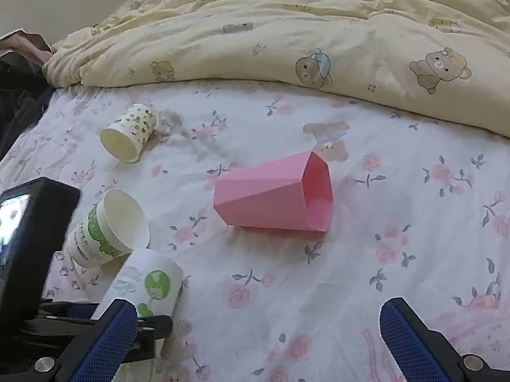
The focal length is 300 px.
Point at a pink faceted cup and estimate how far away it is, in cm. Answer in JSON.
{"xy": [277, 197], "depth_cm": 23.5}
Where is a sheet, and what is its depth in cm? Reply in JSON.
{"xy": [318, 329], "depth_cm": 21.3}
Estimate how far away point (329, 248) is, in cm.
25.0
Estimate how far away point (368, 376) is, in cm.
17.3
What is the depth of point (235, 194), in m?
0.26
